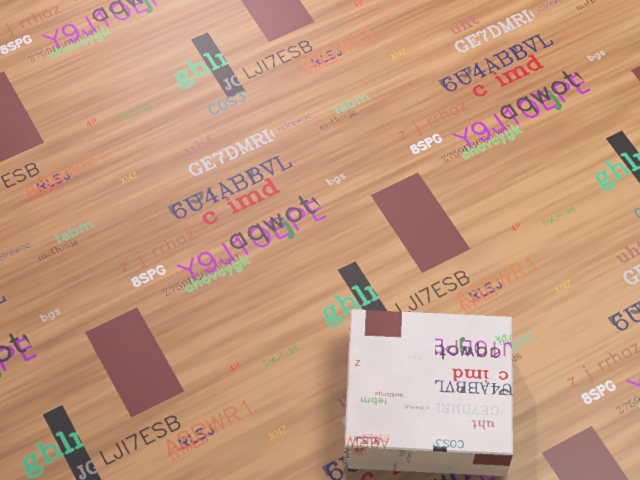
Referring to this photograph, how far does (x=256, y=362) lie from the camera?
2.755 feet

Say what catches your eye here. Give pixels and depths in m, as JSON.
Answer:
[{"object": "box", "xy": [429, 393], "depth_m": 0.800}]

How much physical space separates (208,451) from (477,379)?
13.7 centimetres

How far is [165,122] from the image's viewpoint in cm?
91.0

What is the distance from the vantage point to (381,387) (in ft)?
2.630

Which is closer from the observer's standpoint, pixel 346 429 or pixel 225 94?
pixel 346 429

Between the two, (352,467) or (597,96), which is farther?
(597,96)

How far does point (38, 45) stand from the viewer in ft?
3.065

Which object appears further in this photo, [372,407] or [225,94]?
[225,94]

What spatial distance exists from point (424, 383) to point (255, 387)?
0.089 m

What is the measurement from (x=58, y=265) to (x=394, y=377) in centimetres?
19.2

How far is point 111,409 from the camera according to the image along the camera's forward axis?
0.826 metres

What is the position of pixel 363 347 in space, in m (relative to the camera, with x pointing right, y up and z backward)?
(0.021, -0.053, -0.812)

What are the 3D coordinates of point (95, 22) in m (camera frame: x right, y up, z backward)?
(-0.128, 0.124, -0.942)

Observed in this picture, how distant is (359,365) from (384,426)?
0.112 feet

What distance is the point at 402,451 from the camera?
0.789 m

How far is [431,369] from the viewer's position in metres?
0.806

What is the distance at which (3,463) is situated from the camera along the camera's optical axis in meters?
0.812
